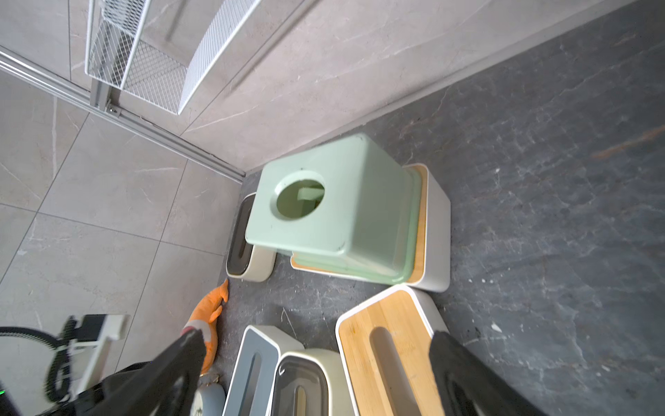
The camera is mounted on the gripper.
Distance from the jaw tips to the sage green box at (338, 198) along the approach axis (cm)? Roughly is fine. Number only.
13

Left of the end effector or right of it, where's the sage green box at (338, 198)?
right

